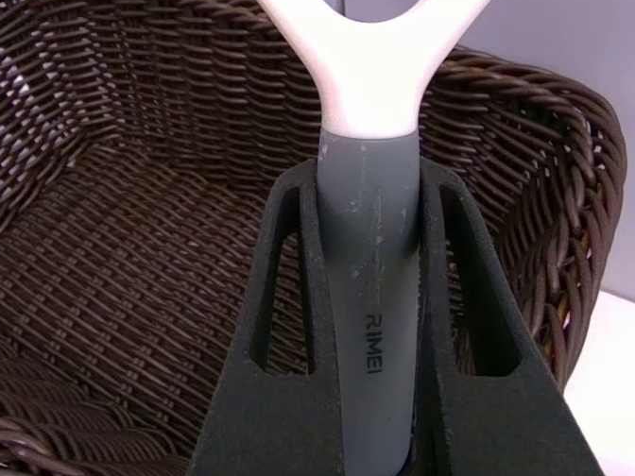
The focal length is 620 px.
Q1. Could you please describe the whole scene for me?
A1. A black two-fingered gripper is holding a Y-shaped tool, which looks like a peeler, with a grey handle marked RIMEI and a pale upper part. Behind and below it is a dark brown woven basket that looks empty in the part we can see. A pale surface and a greyish background are visible to the right.

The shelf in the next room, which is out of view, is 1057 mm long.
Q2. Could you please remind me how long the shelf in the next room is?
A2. 1057 mm

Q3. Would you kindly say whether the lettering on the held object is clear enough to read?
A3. Yes, it is readable

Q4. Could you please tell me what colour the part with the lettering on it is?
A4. Grey

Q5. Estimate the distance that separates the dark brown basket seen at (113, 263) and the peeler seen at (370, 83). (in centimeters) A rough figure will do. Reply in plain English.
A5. Straight line: 22 cm.

